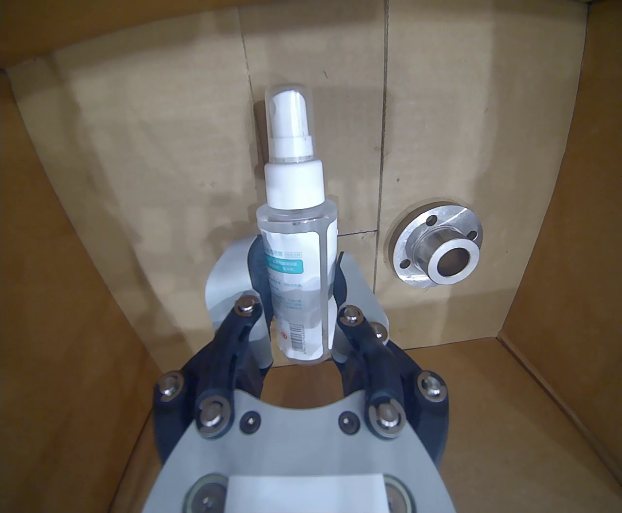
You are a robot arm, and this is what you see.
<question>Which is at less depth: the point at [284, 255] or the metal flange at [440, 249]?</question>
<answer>The point at [284, 255], by the look of it.</answer>
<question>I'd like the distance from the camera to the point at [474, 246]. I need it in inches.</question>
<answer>5.6 inches or so.</answer>
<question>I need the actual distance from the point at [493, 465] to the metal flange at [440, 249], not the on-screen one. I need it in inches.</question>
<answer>I'd say 5.8 inches.</answer>
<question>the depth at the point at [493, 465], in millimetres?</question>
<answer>137 millimetres.</answer>
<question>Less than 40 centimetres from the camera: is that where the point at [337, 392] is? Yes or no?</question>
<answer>Yes</answer>
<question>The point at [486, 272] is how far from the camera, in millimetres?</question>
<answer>Maybe 175 millimetres.</answer>
